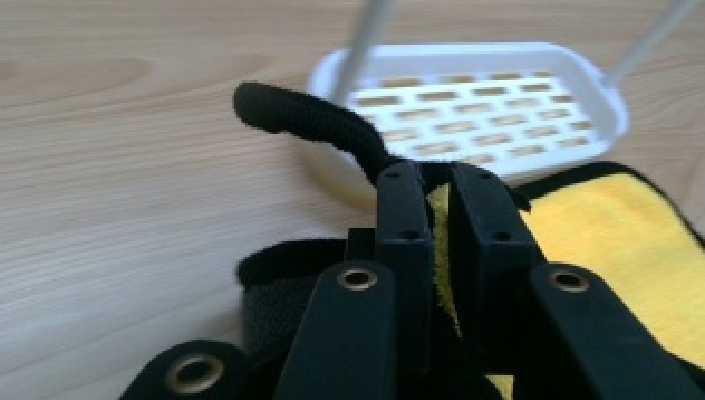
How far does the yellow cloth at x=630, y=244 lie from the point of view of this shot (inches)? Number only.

8.2

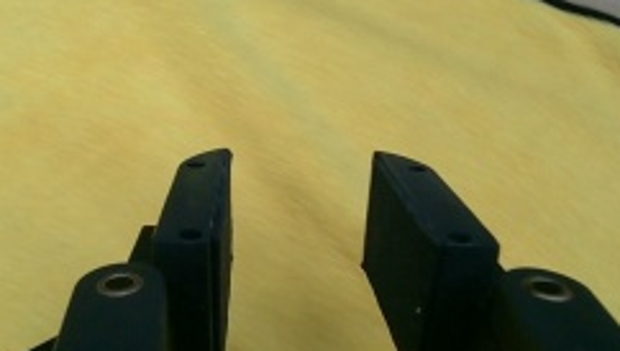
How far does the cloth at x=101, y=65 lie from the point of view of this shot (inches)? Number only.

7.4

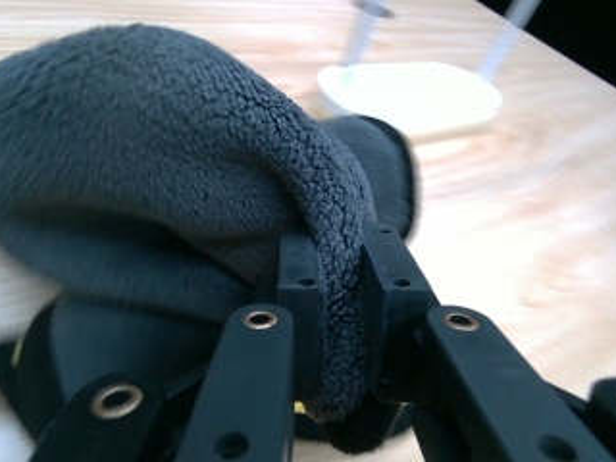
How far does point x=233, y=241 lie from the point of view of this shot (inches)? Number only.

4.1

